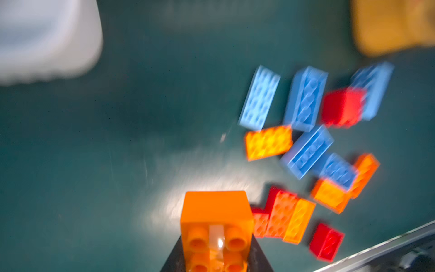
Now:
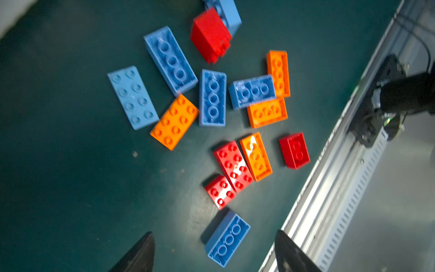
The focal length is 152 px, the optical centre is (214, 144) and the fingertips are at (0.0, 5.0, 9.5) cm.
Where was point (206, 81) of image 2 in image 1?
[317, 134]
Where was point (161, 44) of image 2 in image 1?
[313, 81]
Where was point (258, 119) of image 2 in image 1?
[320, 194]
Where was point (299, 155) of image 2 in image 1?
[327, 250]
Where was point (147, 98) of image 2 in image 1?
[267, 109]
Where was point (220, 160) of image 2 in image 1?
[275, 199]
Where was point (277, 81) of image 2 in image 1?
[356, 178]
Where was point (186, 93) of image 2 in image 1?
[296, 129]
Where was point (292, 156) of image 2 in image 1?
[322, 246]
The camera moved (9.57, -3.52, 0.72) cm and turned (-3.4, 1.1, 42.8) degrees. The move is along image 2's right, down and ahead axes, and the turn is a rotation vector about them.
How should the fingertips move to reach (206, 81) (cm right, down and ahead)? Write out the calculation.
Same point in image 1: (317, 134)
Lens distortion: small
With the camera's turn undone = (317, 134) rotated by (3.4, -1.1, -42.8) degrees = (277, 59)
Shift in x = 277 − 206 = 71 px
Pixels from centre = 277 − 214 = 63 px
Depth = (focal length × move right − pixels from centre × move ahead) / shift = (152 × 9.57 − 63 × 0.72) / 71 = (1454.64 − 45.36) / 71 = 1409.28 / 71 = 19.8 cm
Right of the camera ≈ -1.0 cm
Down from the camera ≈ -7.7 cm
Offset = (right, down, depth) − fingertips = (-1.0, -7.7, 19.8) − (0.0, 5.0, 9.5) = (-1.0, -12.7, 10.3) cm
Would closing now pinch that exact spot? no
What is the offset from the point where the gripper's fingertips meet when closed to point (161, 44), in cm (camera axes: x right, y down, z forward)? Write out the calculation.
Same point in image 1: (313, 81)
Lens distortion: small
With the camera's turn undone = (313, 81) rotated by (3.4, -1.1, -42.8) degrees = (239, 20)
Shift in x = 239 − 161 = 78 px
Pixels from centre = 239 − 214 = 25 px
Depth = (focal length × move right − pixels from centre × move ahead) / shift = (152 × 9.57 − 25 × 0.72) / 78 = (1454.64 − 18) / 78 = 1436.64 / 78 = 18.4 cm
Right of the camera ≈ -6.4 cm
Down from the camera ≈ -11.3 cm
Offset = (right, down, depth) − fingertips = (-6.4, -11.3, 18.4) − (0.0, 5.0, 9.5) = (-6.4, -16.3, 8.9) cm
Would closing now pinch that exact spot? no
